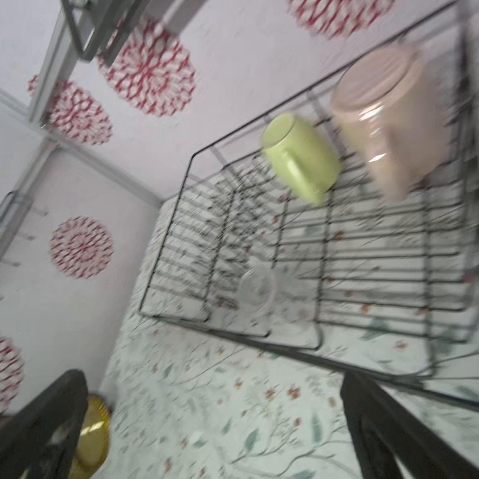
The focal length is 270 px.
<question>Starting at the cup in the picture, which horizontal direction leads away from the pale yellow-green handled mug, left or right?
[A] right [B] left</question>
<answer>[A]</answer>
<question>If the image is given a quarter turn counterclockwise, would the cup end up below or above the pale yellow-green handled mug?
[A] below [B] above</question>
<answer>[B]</answer>
